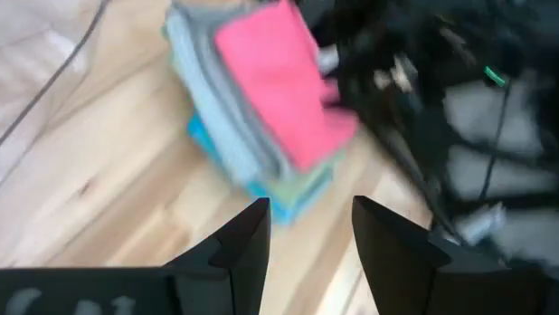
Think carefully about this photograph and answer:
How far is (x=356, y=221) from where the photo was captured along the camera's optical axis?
0.10 m

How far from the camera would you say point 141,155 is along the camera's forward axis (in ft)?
0.93

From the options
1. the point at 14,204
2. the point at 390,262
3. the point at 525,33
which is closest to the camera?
the point at 390,262

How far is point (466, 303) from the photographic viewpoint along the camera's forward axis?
48 mm

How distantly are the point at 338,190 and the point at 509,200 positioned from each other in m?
0.27

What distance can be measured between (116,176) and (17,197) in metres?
0.07

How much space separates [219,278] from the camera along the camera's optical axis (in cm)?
5.1

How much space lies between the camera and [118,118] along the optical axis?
0.28m

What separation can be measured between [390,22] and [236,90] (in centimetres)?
14.7

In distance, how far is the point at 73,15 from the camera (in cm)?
27.8

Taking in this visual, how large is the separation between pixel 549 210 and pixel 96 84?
1.952 feet

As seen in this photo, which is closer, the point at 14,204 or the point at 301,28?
the point at 14,204

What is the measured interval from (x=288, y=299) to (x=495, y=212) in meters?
0.36

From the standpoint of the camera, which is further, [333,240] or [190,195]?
[333,240]

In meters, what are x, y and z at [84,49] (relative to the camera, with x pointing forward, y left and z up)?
(0.277, 0.185, 0.102)

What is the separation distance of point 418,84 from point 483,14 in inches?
2.43

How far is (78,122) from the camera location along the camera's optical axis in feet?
0.86

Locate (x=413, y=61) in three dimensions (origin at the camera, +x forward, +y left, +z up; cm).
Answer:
(23.9, -11.1, 7.9)

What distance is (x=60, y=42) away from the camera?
0.877 feet

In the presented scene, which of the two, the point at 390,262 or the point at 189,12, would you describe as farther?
the point at 189,12

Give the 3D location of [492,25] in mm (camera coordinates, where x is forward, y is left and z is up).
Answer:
(201, -149, 92)

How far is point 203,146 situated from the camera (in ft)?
1.02

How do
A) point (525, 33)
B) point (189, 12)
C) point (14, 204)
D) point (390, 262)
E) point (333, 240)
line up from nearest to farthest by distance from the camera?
1. point (390, 262)
2. point (525, 33)
3. point (14, 204)
4. point (189, 12)
5. point (333, 240)
